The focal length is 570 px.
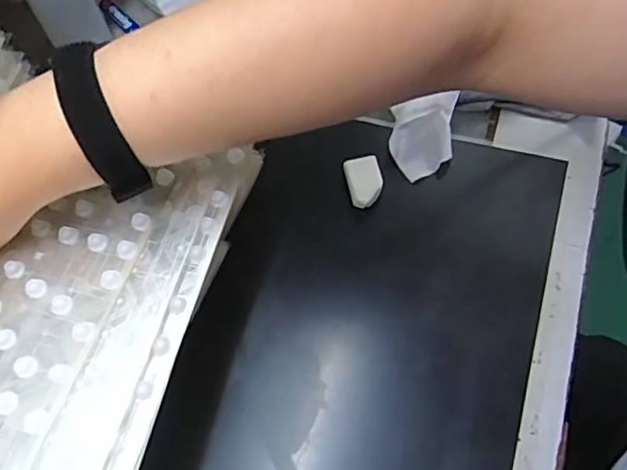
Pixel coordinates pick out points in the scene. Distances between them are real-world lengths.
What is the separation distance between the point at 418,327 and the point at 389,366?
0.034 meters

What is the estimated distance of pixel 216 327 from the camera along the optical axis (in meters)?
0.381

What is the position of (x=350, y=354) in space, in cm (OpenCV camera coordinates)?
(2.4, 7.7, 37.0)

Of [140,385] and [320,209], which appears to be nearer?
[140,385]

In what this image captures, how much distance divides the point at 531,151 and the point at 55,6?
42.9 centimetres

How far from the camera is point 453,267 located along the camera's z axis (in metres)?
0.401

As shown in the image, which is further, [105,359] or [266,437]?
[266,437]

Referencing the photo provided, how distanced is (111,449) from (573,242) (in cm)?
32.0

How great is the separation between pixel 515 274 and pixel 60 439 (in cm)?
29.7

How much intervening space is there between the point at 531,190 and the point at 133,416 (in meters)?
0.316

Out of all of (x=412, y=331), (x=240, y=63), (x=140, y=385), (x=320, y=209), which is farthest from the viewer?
(x=320, y=209)

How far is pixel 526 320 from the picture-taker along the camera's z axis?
373mm

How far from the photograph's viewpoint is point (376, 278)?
0.400 m

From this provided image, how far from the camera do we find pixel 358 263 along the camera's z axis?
15.97 inches

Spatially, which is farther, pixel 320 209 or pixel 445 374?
pixel 320 209

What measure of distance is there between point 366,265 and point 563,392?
0.486ft

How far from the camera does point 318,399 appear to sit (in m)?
0.356

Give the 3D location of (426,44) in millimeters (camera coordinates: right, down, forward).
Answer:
(52, -88, 262)

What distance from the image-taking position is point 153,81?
0.264 metres

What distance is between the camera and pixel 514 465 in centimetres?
32.7

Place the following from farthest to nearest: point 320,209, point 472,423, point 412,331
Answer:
point 320,209
point 412,331
point 472,423

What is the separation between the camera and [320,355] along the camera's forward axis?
14.58 inches

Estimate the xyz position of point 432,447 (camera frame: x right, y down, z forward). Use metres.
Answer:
(0.071, 0.126, 0.338)
